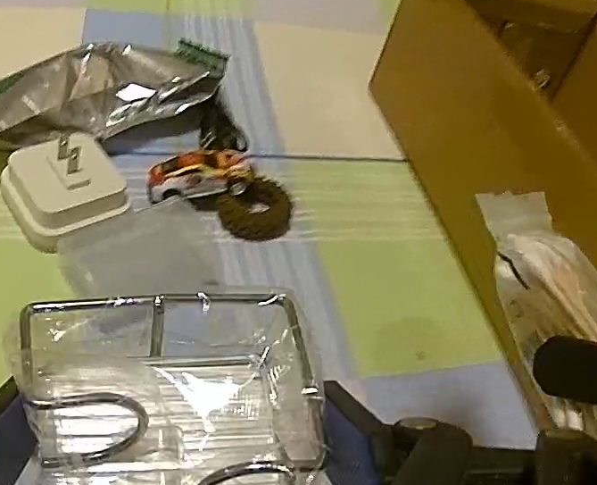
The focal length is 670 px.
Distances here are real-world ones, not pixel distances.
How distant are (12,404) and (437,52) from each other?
394 mm

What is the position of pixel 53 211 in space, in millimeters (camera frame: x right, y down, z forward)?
(-129, -17, 338)

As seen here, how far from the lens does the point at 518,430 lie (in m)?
0.365

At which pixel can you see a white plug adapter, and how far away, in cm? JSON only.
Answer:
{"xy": [66, 193], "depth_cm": 34.8}

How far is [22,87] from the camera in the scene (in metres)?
0.372

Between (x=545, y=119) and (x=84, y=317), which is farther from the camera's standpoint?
(x=545, y=119)

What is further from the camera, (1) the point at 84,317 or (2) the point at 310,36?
(2) the point at 310,36

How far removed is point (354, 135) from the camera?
19.71 inches

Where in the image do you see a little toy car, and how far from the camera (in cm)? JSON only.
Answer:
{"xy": [200, 177], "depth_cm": 39.0}

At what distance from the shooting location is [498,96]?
0.386m

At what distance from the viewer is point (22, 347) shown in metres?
0.135

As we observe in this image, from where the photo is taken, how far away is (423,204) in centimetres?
47.1

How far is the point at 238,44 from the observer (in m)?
0.538

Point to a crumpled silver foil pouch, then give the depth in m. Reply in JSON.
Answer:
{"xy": [88, 95], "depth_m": 0.398}

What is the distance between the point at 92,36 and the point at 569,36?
41.6 cm

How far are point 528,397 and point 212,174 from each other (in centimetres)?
23.2

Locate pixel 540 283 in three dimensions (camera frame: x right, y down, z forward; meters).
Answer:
(0.079, 0.013, 0.206)

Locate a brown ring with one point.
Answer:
(255, 208)

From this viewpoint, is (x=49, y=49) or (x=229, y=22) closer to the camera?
(x=49, y=49)

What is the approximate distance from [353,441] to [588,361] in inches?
4.02

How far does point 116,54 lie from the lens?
411 mm
